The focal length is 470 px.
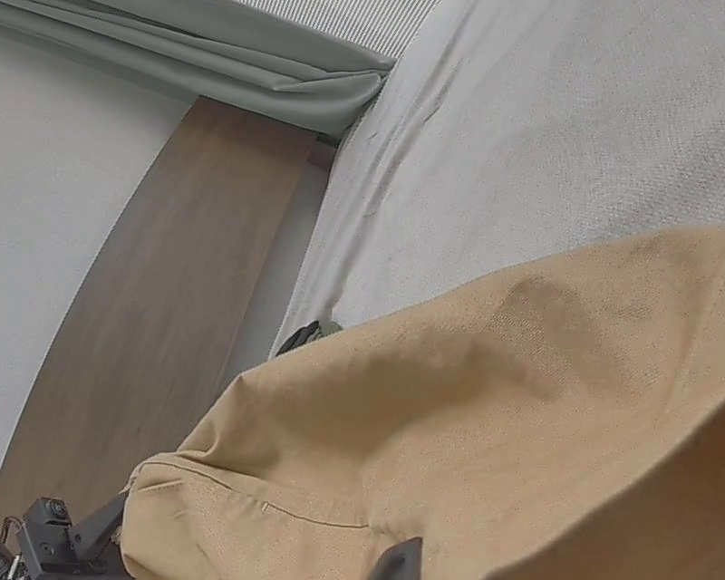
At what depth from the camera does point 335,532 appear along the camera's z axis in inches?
8.45

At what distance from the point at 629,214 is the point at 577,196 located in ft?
0.15

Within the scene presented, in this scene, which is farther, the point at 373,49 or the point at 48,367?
the point at 373,49

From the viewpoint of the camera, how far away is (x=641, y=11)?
0.724ft

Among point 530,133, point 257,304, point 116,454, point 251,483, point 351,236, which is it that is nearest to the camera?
point 251,483

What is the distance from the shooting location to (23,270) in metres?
1.02

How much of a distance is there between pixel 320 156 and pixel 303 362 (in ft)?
4.37

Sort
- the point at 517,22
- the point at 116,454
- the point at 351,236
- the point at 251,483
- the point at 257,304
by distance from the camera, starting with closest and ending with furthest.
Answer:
1. the point at 251,483
2. the point at 517,22
3. the point at 351,236
4. the point at 116,454
5. the point at 257,304

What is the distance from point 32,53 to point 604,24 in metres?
1.71

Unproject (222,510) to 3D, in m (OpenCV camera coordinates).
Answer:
(-0.084, 0.126, 0.255)

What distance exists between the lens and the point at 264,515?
24.3 cm

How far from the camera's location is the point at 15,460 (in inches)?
32.90

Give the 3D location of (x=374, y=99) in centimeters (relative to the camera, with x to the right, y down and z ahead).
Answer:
(2.5, -51.3, 121.9)

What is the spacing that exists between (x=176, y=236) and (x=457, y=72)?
0.86m

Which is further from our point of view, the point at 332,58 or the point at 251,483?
the point at 332,58

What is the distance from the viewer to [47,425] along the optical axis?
88.8 cm

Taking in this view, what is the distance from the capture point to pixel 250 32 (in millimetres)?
1167

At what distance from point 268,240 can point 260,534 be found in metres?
1.07

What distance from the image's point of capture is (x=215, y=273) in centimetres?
115.8

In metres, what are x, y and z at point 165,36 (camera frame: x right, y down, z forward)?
(-0.555, -0.688, 1.168)

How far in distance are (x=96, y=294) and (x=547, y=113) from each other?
3.500ft

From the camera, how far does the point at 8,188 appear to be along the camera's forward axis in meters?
1.09
